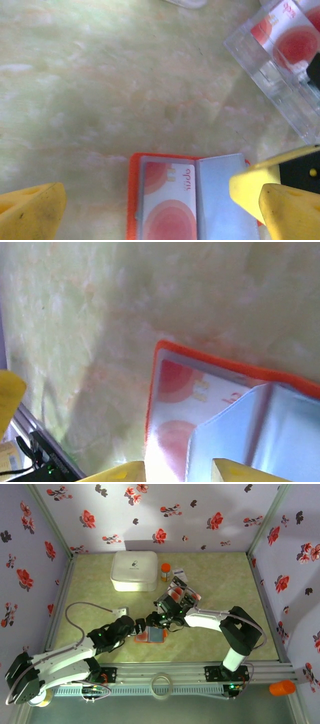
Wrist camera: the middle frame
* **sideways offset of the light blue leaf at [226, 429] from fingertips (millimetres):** right: 25
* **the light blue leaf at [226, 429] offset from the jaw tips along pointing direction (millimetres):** 40
